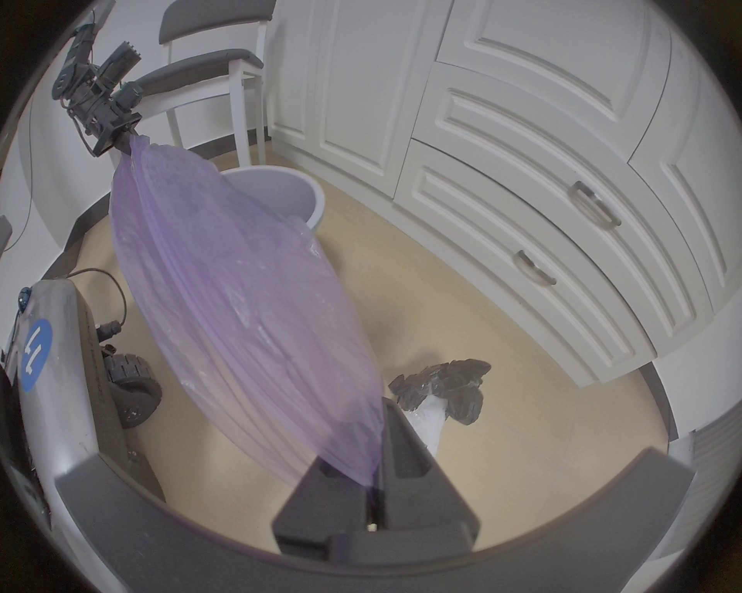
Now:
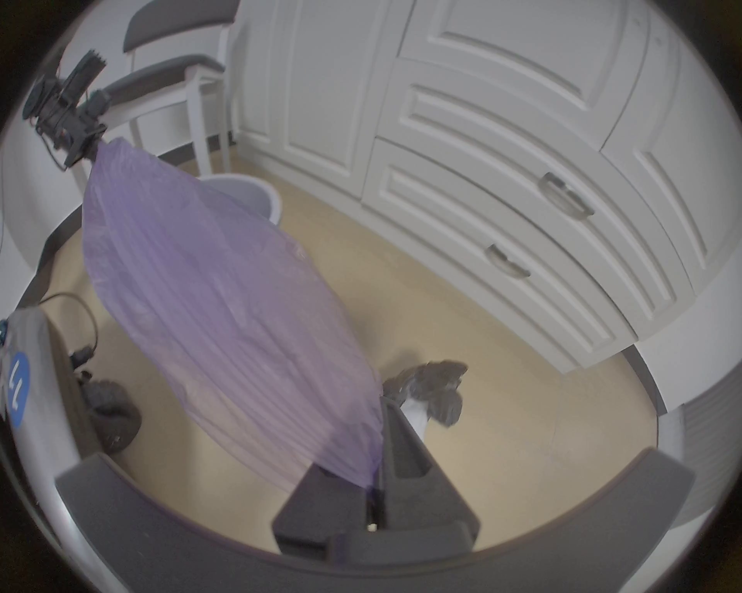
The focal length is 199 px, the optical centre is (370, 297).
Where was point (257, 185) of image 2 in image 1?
[301, 178]
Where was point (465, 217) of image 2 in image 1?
[495, 222]
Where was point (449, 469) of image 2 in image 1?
[459, 470]
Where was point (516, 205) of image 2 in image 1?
[546, 213]
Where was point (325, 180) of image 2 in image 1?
[358, 179]
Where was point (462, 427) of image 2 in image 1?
[478, 430]
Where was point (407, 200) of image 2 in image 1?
[439, 202]
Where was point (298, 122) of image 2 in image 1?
[333, 121]
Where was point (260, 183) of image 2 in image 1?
[303, 176]
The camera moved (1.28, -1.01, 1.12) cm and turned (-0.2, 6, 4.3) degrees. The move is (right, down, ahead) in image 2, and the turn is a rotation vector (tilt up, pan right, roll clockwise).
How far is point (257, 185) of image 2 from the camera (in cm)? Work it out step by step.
Match in image 1: (301, 178)
Lens distortion: too large to triangulate
Estimated depth ≈ 21.7 cm
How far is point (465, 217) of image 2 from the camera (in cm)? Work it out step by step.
Match in image 1: (495, 222)
Lens distortion: too large to triangulate
Estimated depth ≈ 38.6 cm
